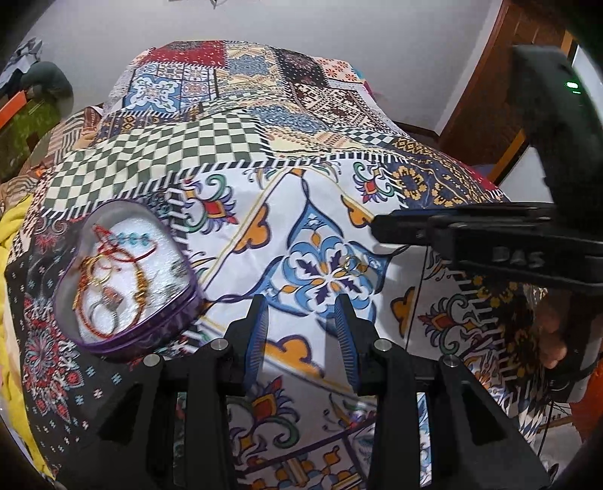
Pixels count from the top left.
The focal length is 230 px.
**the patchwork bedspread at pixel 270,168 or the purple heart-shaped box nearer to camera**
the purple heart-shaped box

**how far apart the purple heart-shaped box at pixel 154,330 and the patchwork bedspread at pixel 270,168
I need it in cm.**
14.3 cm

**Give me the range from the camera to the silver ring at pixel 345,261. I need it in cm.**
17.4 cm

